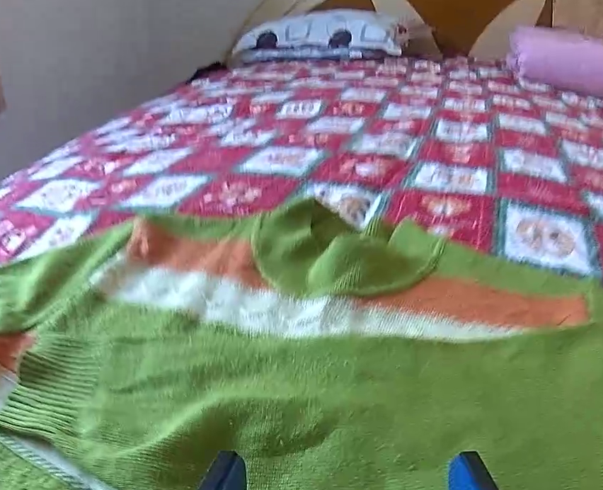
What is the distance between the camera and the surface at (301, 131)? Maybe 23.6 inches.
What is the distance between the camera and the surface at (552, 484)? Maybe 5.1 inches.
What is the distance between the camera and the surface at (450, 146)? Maybe 20.4 inches.
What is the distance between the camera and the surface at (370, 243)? Maybe 11.3 inches.
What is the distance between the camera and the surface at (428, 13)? Maybe 56.5 inches.
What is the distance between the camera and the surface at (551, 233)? Maybe 12.7 inches.
